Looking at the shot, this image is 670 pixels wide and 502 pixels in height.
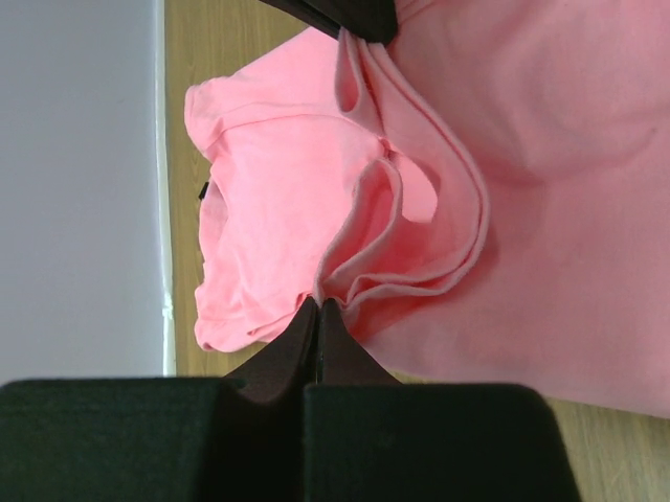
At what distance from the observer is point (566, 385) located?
176 mm

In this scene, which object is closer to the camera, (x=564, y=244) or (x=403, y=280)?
(x=403, y=280)

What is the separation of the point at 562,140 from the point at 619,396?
0.109m

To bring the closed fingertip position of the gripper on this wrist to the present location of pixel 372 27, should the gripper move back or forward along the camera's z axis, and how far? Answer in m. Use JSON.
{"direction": "back", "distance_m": 0.018}

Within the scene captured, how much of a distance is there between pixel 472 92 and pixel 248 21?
0.276 metres

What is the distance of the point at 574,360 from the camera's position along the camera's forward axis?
174mm

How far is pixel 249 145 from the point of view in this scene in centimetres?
34.2

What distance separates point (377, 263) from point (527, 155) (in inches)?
3.46

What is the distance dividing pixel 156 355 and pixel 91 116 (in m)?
0.283

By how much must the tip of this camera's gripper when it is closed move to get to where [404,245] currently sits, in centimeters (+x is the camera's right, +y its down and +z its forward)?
(3.1, -2.1, 0.8)

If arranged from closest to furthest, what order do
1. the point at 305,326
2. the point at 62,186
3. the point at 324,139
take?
1. the point at 305,326
2. the point at 324,139
3. the point at 62,186

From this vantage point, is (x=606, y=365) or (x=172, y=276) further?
(x=172, y=276)

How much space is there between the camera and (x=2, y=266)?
387 mm

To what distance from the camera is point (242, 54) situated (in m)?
0.374

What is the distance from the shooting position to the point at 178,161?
459 millimetres

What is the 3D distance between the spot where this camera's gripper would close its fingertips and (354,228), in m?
0.029

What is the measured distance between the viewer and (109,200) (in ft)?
1.514

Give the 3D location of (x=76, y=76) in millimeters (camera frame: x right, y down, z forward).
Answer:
(-291, -201, 451)

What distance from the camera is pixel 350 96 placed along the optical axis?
13.9cm

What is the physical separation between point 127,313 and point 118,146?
0.194 metres

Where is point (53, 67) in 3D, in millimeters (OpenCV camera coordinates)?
(-306, -204, 436)

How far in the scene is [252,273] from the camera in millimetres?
337

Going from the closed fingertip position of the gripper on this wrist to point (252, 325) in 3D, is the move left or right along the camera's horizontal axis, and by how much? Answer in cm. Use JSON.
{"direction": "left", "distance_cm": 6.1}

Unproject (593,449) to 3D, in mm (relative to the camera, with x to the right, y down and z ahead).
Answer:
(112, 84, 178)

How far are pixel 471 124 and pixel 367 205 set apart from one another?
0.066m

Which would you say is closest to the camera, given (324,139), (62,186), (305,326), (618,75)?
(305,326)

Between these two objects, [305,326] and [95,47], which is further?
[95,47]
